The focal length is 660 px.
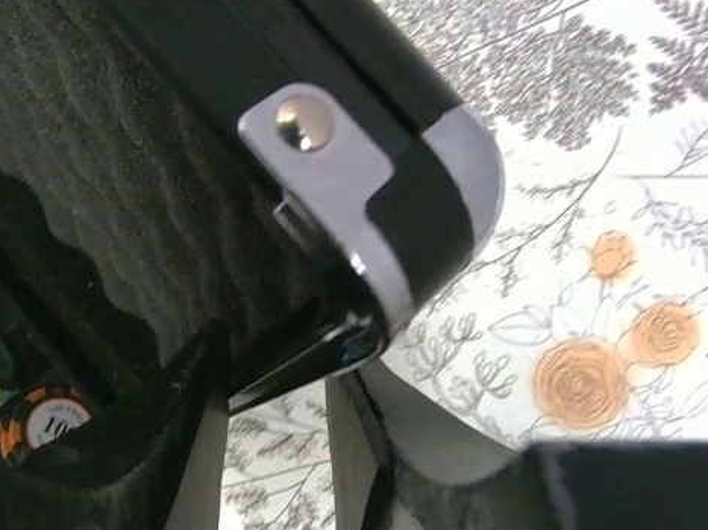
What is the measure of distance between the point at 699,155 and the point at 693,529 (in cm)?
29.6

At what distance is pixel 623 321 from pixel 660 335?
16 mm

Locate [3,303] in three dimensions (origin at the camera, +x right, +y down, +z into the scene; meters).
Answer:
(-0.140, 0.016, 0.247)

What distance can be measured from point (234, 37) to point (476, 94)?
22.7cm

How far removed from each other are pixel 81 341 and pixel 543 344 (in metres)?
0.19

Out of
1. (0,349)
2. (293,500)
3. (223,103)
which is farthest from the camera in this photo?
(293,500)

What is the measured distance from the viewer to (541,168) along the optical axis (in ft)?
0.96

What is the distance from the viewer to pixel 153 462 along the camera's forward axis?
7.2 centimetres

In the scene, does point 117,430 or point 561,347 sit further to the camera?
point 561,347

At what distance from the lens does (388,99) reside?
83 mm

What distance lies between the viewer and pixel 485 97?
291 millimetres

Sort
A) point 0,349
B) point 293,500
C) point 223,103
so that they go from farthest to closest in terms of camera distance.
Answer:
point 293,500 → point 0,349 → point 223,103

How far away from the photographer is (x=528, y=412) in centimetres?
29.0

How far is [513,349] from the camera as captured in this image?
290 millimetres

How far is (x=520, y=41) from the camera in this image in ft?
0.96

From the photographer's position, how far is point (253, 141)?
0.253 ft

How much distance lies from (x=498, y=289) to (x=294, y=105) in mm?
223

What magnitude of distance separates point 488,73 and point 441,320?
10.9 cm

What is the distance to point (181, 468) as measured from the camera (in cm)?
7.9

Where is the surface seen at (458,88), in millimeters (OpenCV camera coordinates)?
(45, -77, 291)

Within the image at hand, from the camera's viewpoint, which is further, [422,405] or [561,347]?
[561,347]

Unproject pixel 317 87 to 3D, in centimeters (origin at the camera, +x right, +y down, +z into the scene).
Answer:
(-0.5, -2.2, 8.1)

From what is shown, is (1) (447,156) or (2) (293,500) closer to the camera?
(1) (447,156)
